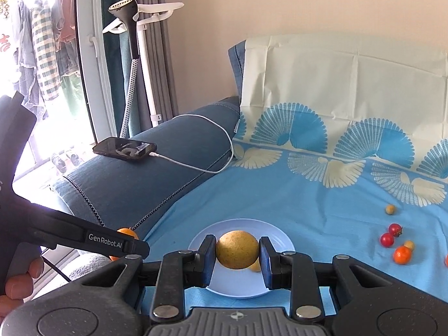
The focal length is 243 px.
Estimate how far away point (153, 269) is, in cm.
8.9
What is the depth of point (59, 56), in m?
1.32
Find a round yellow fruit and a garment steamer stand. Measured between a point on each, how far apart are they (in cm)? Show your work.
Round yellow fruit: pixel (237, 249), depth ≈ 12.3 cm
Garment steamer stand: pixel (134, 65), depth ≈ 79.8 cm
Gap in the image plane ≈ 64.3 cm
Depth gap = 79.8 − 12.3 = 67.5 cm
Distance = √(gap in the image plane² + depth gap²) = √(64.3² + 67.5²) = 93.2 cm
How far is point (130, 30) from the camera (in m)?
0.73
